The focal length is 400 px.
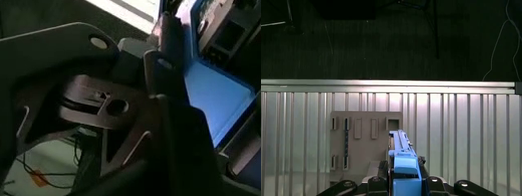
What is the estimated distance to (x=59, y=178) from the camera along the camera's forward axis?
1.572 m

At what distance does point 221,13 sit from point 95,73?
4.7cm

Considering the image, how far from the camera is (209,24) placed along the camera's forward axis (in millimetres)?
133

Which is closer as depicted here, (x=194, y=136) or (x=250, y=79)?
(x=194, y=136)

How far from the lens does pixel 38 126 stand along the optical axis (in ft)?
0.337

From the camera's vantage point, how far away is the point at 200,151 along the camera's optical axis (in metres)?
0.085

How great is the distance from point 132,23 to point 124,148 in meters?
0.393

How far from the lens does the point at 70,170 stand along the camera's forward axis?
5.059ft

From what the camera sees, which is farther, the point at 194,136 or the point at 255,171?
the point at 255,171

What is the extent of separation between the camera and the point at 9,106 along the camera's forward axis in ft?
0.263

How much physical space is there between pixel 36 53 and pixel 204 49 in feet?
0.181

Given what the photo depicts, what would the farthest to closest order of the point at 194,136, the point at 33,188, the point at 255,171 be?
the point at 33,188 > the point at 255,171 > the point at 194,136

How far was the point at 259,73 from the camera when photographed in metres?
0.126

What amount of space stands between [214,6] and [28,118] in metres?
0.075

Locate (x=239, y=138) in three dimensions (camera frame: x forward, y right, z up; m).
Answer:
(0.131, 0.037, -0.013)

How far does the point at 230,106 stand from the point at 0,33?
1.407 m

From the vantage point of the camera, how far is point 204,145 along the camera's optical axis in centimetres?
8.7

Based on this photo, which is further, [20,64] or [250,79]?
[250,79]

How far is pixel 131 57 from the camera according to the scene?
0.116 m

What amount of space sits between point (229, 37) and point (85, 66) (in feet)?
0.159

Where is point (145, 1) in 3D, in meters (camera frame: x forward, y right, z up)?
(0.468, 0.019, 0.114)

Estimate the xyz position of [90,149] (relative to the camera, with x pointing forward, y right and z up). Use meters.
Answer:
(1.407, -0.134, -0.177)

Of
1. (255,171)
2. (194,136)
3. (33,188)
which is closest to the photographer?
(194,136)
